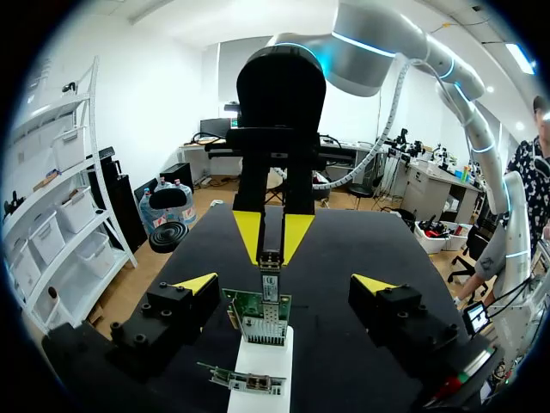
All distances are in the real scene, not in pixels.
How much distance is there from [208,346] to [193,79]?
3401mm

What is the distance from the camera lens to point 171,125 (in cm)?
205.2

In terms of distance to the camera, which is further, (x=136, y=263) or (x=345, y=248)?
(x=136, y=263)

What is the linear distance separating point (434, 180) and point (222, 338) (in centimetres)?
198.6

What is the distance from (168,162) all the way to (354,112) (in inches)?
115.43

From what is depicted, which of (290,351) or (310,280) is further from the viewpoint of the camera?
(310,280)

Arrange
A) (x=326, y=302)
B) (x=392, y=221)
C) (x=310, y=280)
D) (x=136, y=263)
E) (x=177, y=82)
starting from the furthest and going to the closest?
(x=177, y=82) → (x=136, y=263) → (x=392, y=221) → (x=310, y=280) → (x=326, y=302)

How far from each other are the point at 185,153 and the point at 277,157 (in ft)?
9.803

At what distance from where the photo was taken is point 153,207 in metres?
1.116

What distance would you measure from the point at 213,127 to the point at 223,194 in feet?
4.212

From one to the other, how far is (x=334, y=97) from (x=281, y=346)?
3014mm

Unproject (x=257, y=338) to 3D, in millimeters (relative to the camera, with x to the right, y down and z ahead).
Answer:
(-34, 167, 192)

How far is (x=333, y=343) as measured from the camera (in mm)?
222

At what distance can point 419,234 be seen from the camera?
4.613ft

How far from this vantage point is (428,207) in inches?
56.90

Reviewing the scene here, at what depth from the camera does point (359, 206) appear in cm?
234.3

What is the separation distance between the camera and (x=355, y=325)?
24.7cm

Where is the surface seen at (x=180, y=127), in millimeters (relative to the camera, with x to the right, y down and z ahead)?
(-1594, -1286, 2275)

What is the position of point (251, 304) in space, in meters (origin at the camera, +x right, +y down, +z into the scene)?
(-0.031, 0.092, 0.158)

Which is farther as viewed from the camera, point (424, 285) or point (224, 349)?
point (424, 285)

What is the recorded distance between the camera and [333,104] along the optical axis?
2411 mm

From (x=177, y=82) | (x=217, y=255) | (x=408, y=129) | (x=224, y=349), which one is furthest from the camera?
(x=408, y=129)

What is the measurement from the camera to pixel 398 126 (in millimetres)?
2322
